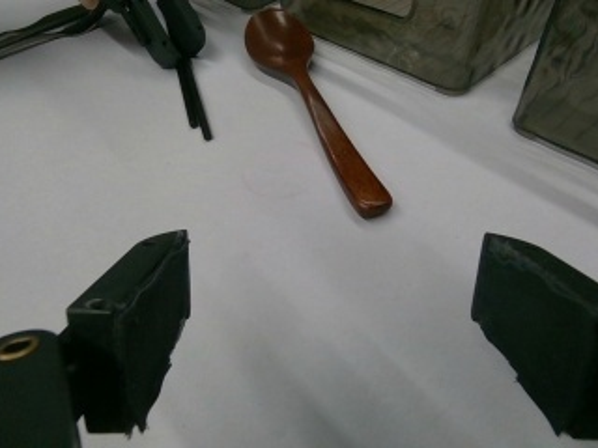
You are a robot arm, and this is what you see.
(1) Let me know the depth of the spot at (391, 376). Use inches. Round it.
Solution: 5 in
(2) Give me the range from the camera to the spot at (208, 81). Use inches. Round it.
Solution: 10 in
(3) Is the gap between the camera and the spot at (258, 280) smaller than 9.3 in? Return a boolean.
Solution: true
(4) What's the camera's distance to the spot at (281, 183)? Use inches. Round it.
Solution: 7 in
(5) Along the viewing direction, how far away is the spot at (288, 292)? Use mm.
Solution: 152 mm
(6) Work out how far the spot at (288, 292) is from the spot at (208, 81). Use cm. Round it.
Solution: 16 cm
